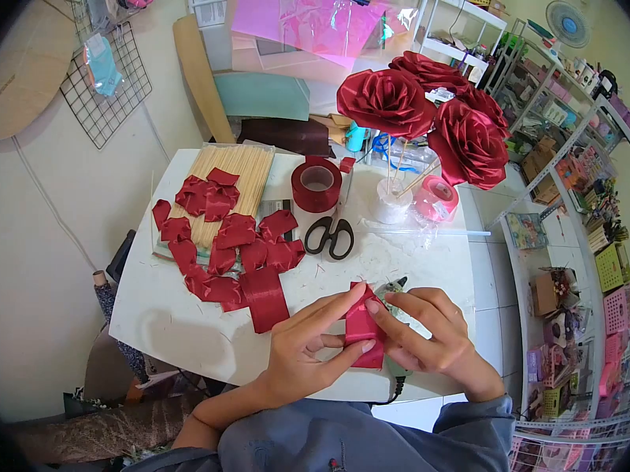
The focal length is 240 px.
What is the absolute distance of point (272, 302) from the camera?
1.045 feet

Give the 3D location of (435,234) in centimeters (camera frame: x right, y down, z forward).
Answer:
(20.3, -0.2, 37.5)

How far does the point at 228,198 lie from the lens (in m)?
0.364

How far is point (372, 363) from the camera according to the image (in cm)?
20.2

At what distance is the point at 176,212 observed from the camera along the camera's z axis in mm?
353

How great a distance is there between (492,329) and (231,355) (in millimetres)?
1280

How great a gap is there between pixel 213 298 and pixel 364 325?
0.735 feet

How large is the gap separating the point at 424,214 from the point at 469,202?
1163 mm

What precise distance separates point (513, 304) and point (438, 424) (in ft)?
3.713

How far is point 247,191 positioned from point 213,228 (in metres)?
0.084

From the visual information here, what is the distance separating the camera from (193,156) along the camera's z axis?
1.420 ft

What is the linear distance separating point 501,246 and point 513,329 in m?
0.493

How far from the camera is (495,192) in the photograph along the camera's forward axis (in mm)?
1453

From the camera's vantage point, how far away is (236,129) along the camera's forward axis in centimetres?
146.7

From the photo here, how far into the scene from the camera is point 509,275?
3.343 feet

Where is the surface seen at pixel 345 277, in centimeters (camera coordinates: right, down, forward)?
(4.3, 6.0, 34.3)

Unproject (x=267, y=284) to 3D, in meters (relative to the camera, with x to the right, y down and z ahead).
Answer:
(-0.065, 0.067, 0.324)

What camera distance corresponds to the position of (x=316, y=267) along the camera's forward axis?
1.147 ft
